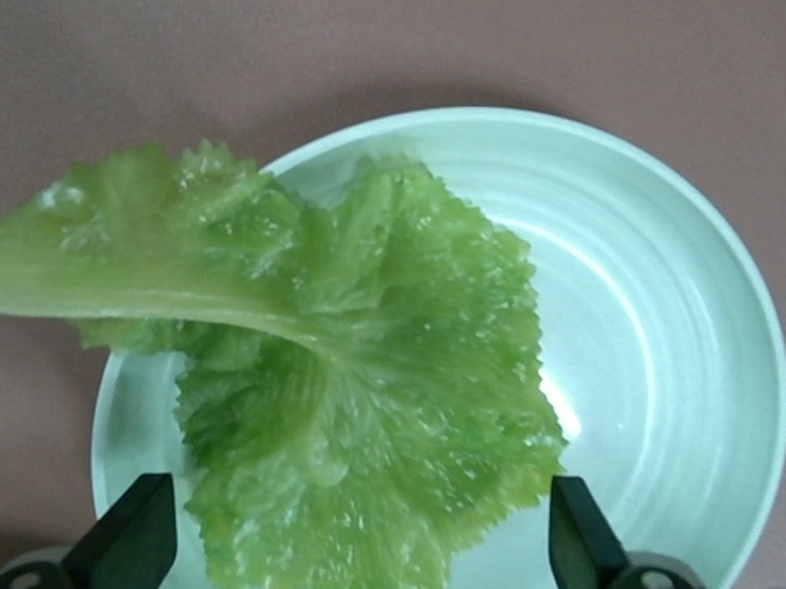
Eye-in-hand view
Prompt: For alignment with the green plate @ (x=676, y=347), is a left correction of the hand required? Return a boolean.
Response: false

Prompt: Need depth of the green plate @ (x=676, y=347) from the camera. Roughly is fine. Say it as you would aloud.
Response: two hundred two millimetres

Prompt: How should the jaws travel relative to themselves to get to the lettuce @ (x=350, y=396)? Roughly is fine. Say it as you would aloud.
Response: three millimetres left; thirty millimetres up; two millimetres forward

